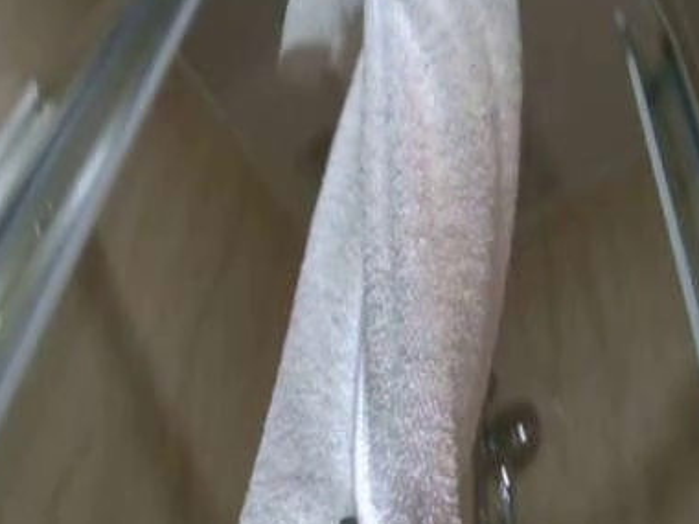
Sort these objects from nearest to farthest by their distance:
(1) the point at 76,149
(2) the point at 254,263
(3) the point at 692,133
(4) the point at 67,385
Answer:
(1) the point at 76,149 → (3) the point at 692,133 → (4) the point at 67,385 → (2) the point at 254,263

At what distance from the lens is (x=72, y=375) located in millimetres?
924

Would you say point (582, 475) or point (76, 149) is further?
point (582, 475)

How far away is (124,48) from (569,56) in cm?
87.5

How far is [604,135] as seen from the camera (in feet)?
4.102

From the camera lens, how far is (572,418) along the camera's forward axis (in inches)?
40.25

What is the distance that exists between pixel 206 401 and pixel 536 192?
0.784 meters

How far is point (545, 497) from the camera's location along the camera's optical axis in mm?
982

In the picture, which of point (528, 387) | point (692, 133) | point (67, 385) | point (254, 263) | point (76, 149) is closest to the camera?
point (76, 149)

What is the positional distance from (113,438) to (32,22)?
56.0cm

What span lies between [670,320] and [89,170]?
0.912 meters

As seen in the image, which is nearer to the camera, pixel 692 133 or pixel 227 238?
pixel 692 133

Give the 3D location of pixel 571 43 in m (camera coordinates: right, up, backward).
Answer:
(0.425, 0.313, -1.176)

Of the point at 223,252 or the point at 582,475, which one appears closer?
the point at 582,475

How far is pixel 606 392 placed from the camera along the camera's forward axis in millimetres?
1005

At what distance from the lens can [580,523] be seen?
91.7 cm

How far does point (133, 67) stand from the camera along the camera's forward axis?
598 millimetres

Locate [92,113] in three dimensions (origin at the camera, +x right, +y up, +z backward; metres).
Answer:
(-0.231, 0.099, -0.555)

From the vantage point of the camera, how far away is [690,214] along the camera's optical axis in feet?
2.012

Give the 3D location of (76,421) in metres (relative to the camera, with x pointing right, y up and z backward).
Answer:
(-0.415, -0.182, -0.904)

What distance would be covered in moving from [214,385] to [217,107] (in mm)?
477

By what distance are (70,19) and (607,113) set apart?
1041mm

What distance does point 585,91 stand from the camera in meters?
1.216
